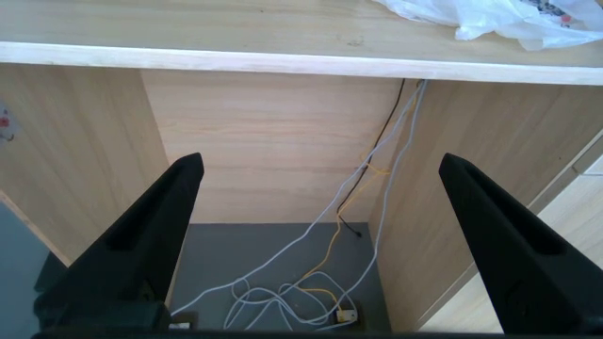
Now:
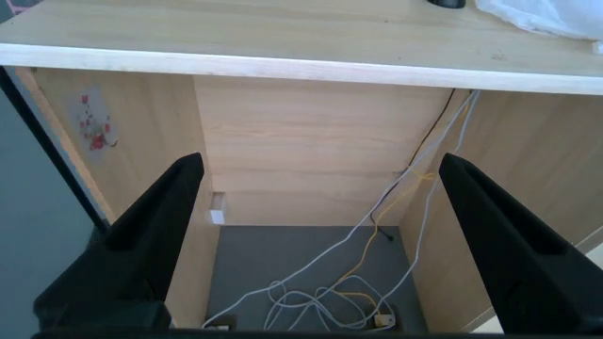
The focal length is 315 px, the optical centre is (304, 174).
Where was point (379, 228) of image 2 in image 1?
[345, 224]
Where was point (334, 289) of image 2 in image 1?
[297, 285]
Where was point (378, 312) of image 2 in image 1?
[338, 307]
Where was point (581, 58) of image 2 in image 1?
[440, 44]
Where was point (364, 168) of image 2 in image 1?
[324, 163]
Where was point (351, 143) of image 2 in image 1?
[308, 139]
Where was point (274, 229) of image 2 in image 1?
[241, 226]
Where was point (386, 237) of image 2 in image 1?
[354, 234]
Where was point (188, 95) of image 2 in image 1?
[133, 92]
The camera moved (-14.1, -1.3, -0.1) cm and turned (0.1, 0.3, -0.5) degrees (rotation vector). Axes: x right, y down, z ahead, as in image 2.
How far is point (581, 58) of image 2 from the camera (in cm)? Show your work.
Match in image 1: (440, 44)
Lens distortion: small
With the camera's turn undone = (440, 44) rotated by (-0.1, -0.3, 0.5) degrees = (439, 46)
Shift in x = 439 - 581 = -142 px
Pixels from centre = 439 - 304 = 135 px
Depth = (focal length · move right - pixels from centre · move ahead) / shift = (315 · (-14.1) - 135 · (-0.1)) / (-142) = (-4441.5 - (-13.5)) / (-142) = -4428 / (-142) = 31.2 cm
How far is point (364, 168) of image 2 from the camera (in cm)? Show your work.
Match in image 1: (324, 163)
Lens distortion: small
With the camera's turn undone = (324, 163) rotated by (-0.1, -0.3, 0.5) degrees = (322, 164)
Shift in x = 322 - 364 = -42 px
Pixels from centre = 322 - 304 = 18 px
Depth = (focal length · move right - pixels from centre · move ahead) / shift = (315 · (-14.1) - 18 · (-0.1)) / (-42) = (-4441.5 - (-1.8)) / (-42) = -4439.7 / (-42) = 105.7 cm
